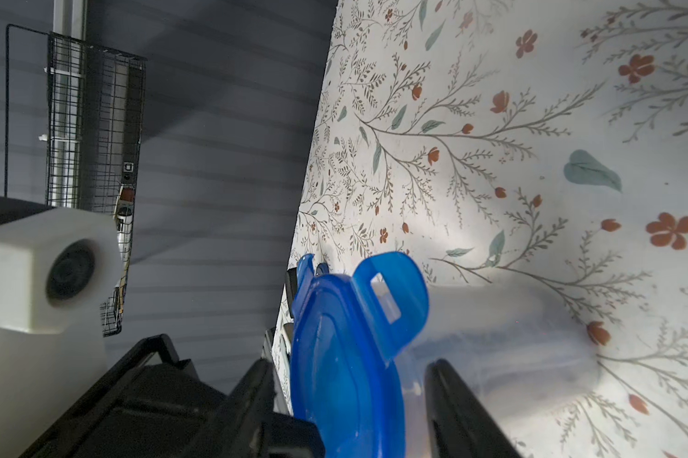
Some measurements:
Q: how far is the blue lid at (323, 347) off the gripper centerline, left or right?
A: left: 1.4 centimeters
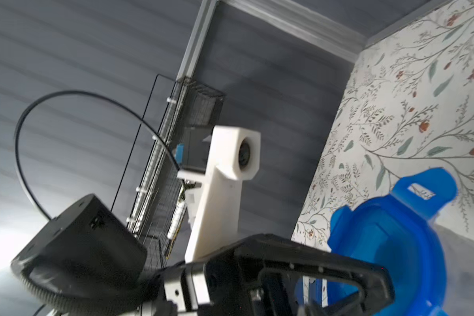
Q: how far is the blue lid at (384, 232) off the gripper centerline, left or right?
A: right: 8.4 centimeters
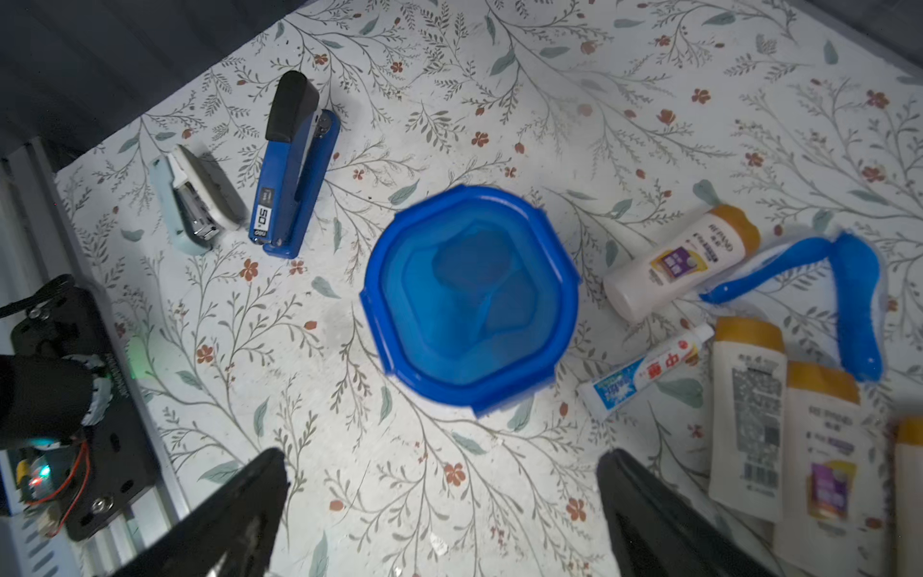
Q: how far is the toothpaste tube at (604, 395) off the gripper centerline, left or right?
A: right: 11.5 centimeters
